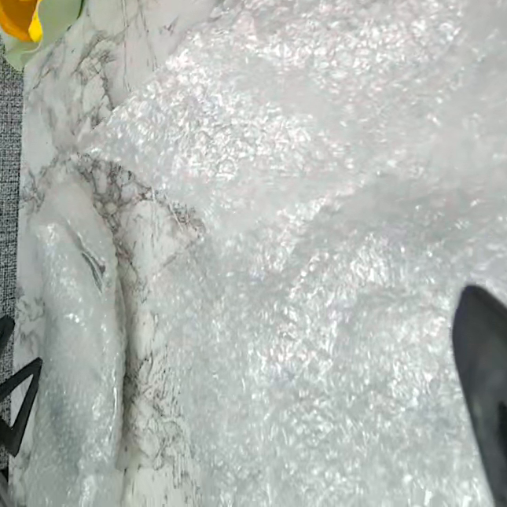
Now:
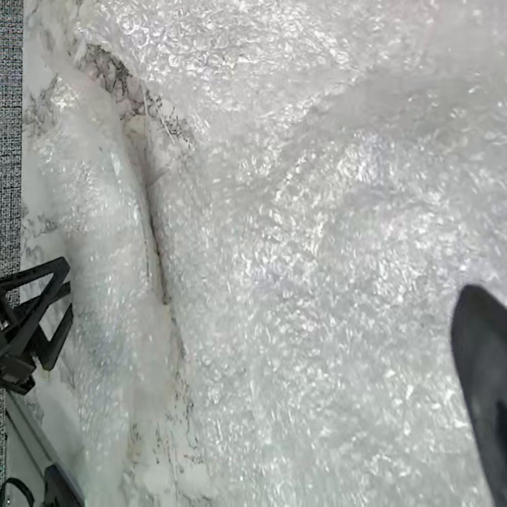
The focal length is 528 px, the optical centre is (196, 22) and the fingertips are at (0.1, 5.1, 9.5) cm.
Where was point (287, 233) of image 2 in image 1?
[302, 330]
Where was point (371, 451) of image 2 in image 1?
out of view
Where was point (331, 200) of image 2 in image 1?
[344, 299]
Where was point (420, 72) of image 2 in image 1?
[424, 181]
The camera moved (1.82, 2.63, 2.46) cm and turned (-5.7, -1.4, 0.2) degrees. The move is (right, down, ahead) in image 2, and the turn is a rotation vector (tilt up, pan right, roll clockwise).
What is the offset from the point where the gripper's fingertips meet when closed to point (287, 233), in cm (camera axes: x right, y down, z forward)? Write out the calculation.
Same point in image 1: (302, 330)
Lens distortion: small, but non-square pixels can throw off triangulation
Estimated depth ≈ 30.8 cm
Right of the camera ≈ 5.3 cm
Down from the camera ≈ 11.5 cm
Offset = (right, down, depth) − fingertips = (5.3, 11.5, 30.8) − (0.1, 5.1, 9.5) = (5.2, 6.4, 21.3) cm
Between the fingers? no
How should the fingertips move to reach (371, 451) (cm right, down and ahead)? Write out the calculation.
Same point in image 1: out of view, so can't triangulate
Estimated depth ≈ 24.9 cm
Right of the camera ≈ 8.3 cm
Down from the camera ≈ 18.9 cm
Offset = (right, down, depth) − fingertips = (8.3, 18.9, 24.9) − (0.1, 5.1, 9.5) = (8.2, 13.8, 15.4) cm
Between the fingers? no
